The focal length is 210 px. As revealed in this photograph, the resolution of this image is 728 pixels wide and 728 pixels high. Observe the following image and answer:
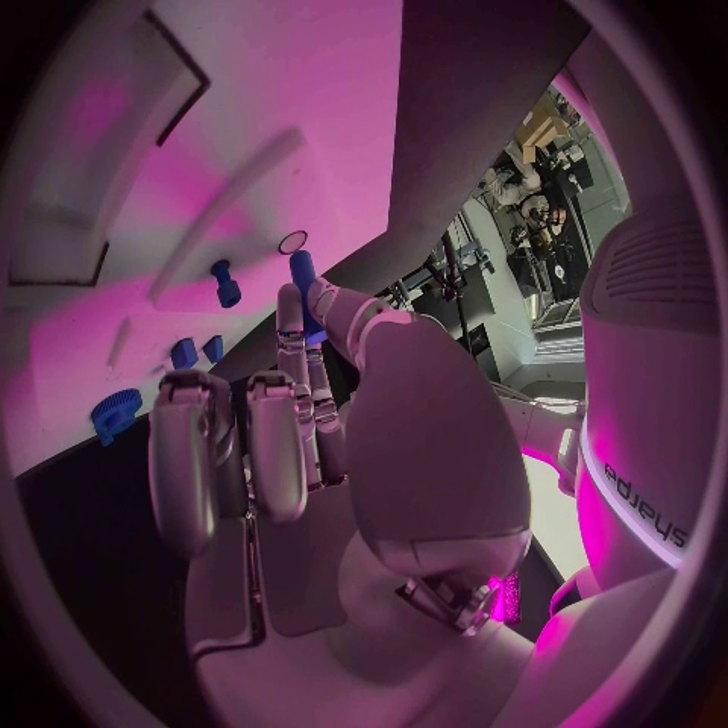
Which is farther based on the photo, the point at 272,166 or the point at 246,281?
the point at 246,281

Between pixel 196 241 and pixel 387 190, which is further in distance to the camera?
pixel 387 190

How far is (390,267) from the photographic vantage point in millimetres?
417

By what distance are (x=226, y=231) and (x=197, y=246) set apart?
0.016m

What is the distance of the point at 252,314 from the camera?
195mm

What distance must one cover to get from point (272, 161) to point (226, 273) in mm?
58

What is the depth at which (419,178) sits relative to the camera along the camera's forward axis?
6.26 inches

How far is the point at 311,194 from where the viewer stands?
0.101m

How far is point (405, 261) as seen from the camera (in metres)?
0.435

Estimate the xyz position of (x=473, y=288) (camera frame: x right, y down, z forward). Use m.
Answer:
(0.838, -0.433, 1.321)

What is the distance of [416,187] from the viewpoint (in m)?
0.173

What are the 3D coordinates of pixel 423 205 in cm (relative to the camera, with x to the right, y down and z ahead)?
(8.0, -15.7, 21.9)

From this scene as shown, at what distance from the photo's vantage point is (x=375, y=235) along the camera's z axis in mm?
215

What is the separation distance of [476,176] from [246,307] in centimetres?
29.6

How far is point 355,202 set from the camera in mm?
138

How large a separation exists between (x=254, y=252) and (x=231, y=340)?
5.29 inches

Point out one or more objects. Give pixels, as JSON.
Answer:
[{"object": "blue peg", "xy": [304, 282]}]

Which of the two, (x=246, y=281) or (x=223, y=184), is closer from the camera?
(x=223, y=184)
